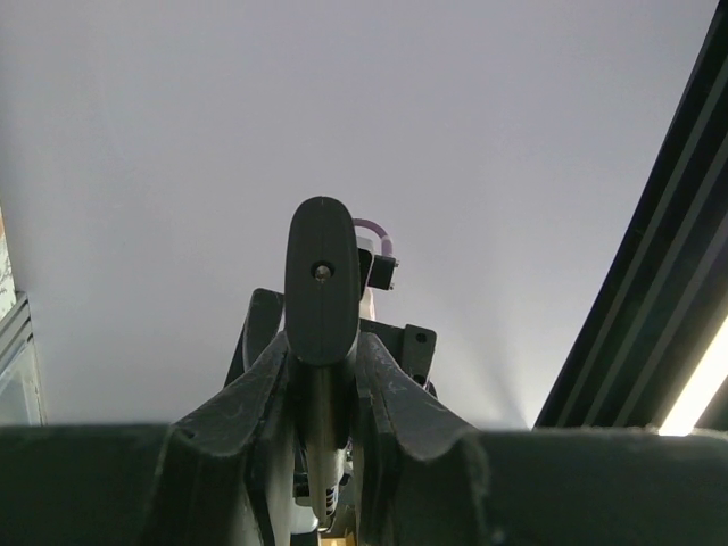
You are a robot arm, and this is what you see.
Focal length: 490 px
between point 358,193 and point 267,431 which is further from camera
point 358,193
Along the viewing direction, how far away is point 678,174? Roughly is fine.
2028 millimetres
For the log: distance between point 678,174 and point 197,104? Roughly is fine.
2043 millimetres
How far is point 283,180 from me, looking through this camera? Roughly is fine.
702 millimetres
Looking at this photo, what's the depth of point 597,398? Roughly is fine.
2481 millimetres
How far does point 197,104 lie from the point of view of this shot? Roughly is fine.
633 millimetres
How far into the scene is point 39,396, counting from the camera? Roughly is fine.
766 millimetres
